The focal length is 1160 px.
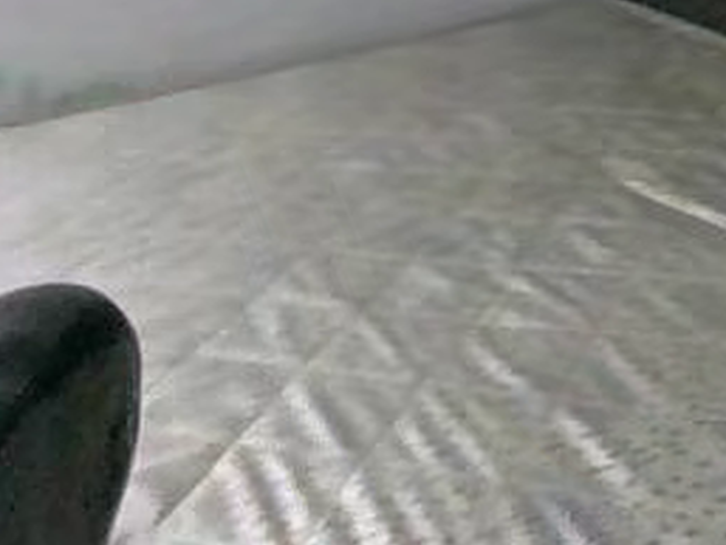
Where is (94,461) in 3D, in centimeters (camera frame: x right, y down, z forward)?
(-2.2, 1.6, 9.5)

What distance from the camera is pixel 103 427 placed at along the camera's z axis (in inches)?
3.80

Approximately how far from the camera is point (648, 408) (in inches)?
28.96

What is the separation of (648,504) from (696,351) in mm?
173

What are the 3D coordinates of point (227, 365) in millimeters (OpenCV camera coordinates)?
(-97, 68, 842)

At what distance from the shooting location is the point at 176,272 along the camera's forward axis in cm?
98.7

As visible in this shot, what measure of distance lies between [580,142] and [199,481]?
1.908 feet

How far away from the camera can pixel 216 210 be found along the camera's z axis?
1095mm

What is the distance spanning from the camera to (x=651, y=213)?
0.99 metres

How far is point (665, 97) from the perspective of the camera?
1.22 metres

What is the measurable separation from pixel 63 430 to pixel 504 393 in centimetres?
69.8

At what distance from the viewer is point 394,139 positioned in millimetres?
1200

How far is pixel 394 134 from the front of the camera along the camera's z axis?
1217 millimetres

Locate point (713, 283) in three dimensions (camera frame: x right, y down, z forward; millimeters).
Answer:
(269, 9, 868)

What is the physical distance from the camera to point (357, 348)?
84.2 cm
